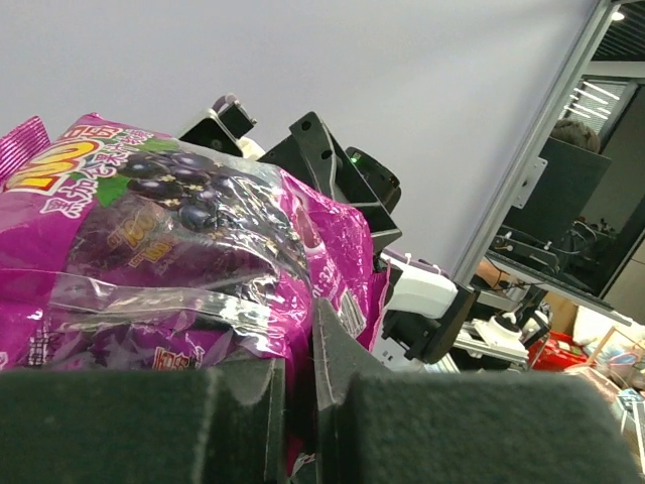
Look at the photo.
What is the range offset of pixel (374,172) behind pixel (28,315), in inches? 10.7 in
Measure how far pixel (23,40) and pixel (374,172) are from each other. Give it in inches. 25.8 in
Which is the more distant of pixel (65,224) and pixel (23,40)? pixel (23,40)
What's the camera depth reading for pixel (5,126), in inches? 28.1 in
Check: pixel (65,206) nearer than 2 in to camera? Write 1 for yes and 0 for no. 0
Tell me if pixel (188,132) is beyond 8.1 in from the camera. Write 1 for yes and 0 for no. 1
